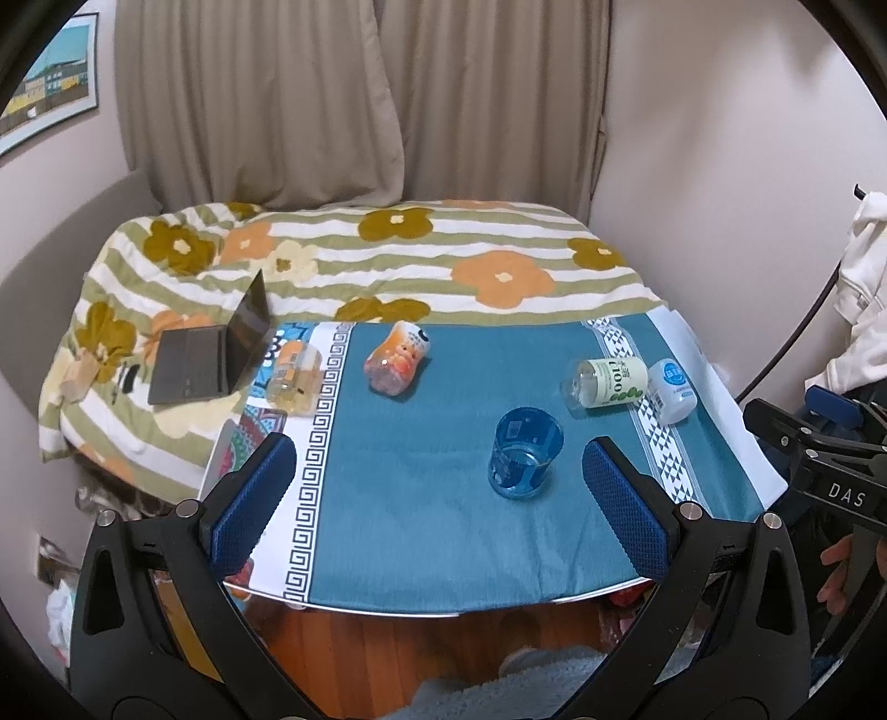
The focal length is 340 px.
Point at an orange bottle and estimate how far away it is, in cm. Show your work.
Position in the image: (398, 358)
Edges: (373, 390), (422, 330)
Size in pixels = sqrt((422 - 373)^2 + (390 - 330)^2) = 77 px
Actual size: about 9.8 cm
Distance = focal length * actual size / size in pixels = 340 * 9.8 / 77 = 43.3 cm
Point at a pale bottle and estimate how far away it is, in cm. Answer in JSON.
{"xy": [292, 377], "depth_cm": 37.2}
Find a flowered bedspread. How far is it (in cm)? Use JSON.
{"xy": [388, 255], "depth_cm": 101.9}
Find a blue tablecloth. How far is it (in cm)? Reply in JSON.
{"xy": [422, 499], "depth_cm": 32.9}
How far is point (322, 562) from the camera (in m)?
0.269
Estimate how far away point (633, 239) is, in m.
1.156
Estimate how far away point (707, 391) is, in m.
0.382
